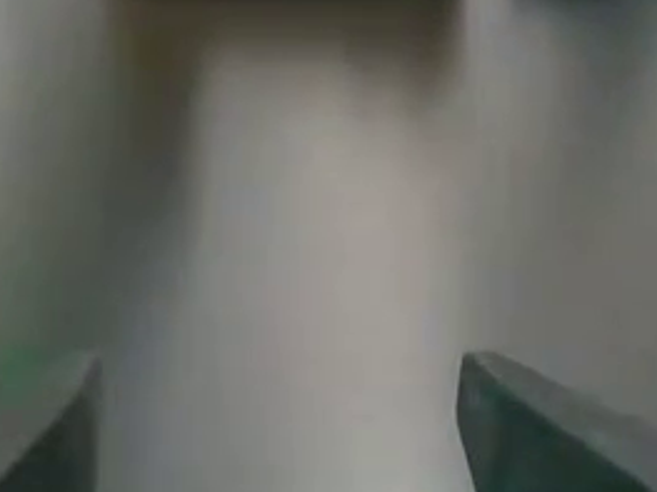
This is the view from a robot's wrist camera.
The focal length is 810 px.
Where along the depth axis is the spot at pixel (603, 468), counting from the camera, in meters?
Its depth is about 0.078 m.

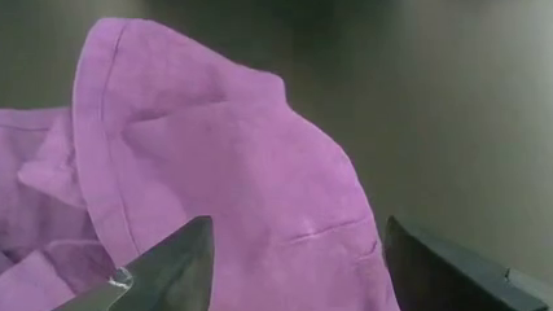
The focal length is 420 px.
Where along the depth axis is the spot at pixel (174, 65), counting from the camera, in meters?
Its depth is about 0.213 m.

